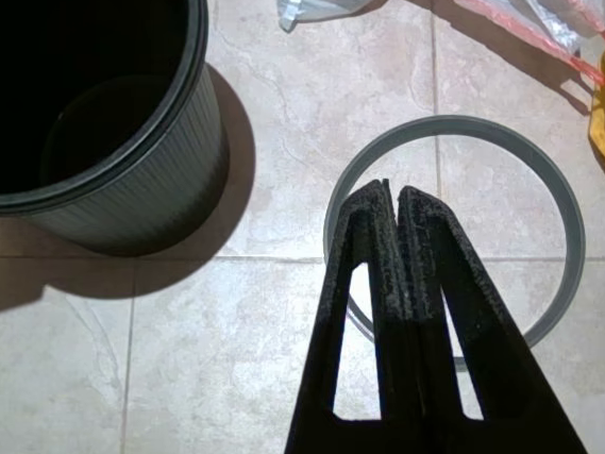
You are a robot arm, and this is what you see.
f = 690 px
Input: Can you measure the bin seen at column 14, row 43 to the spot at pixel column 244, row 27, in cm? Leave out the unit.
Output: 23.8
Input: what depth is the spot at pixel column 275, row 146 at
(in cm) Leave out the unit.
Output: 69.8
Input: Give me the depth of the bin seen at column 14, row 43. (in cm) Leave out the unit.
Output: 59.1
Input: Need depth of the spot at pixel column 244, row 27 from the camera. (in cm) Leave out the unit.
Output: 73.3
